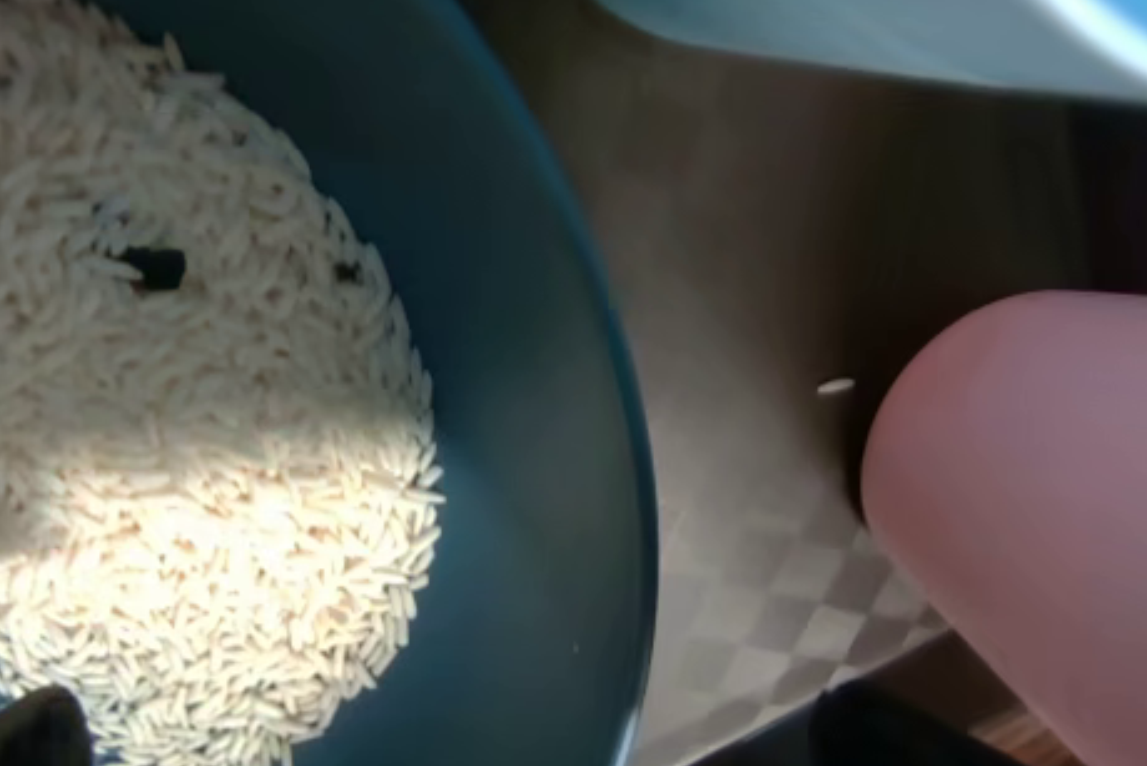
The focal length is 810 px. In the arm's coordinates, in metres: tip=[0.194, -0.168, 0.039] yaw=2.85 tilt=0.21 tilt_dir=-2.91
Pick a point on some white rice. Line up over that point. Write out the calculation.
White rice: pixel (103, 467)
Going straight down, the gripper lands at: (407, 570)
Offset right in the picture ~ -0.044 m
Offset up in the picture ~ 0.019 m
Picture right, in the arm's axes = (cos(yaw), sin(yaw)) = (cos(2.85), sin(2.85)) = (-0.958, 0.287)
Picture up, in the arm's axes = (-sin(yaw), cos(yaw)) = (-0.287, -0.958)
Move = offset right * picture right + offset up * picture up = -0.044 * (-0.958, 0.287) + 0.019 * (-0.287, -0.958) = (0.037, -0.031) m
Target = tip + move = (0.194, -0.168) + (0.037, -0.031) = (0.231, -0.199) m
Length of the move = sqrt(0.037**2 + (-0.031)**2) = 0.048 m
Already lined up (within 0.02 m)? 0.048 >= 0.02, so no
